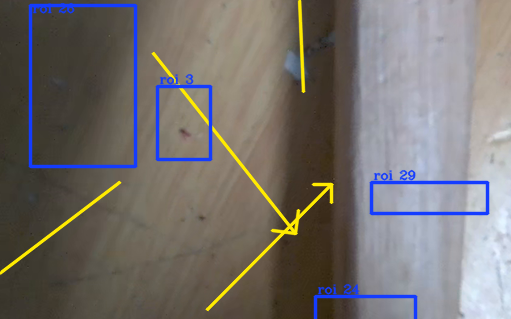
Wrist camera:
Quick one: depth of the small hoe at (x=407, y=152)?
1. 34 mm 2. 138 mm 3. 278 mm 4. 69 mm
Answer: 4
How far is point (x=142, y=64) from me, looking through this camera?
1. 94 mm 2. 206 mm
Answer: 1
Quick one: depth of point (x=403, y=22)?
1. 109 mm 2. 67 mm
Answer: 2
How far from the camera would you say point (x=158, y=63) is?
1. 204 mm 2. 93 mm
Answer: 2
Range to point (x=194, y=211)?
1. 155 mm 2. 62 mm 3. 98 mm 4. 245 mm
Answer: 3
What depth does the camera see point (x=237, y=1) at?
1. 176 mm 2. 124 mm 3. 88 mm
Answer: 3
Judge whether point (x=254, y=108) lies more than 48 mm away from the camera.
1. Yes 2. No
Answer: 1
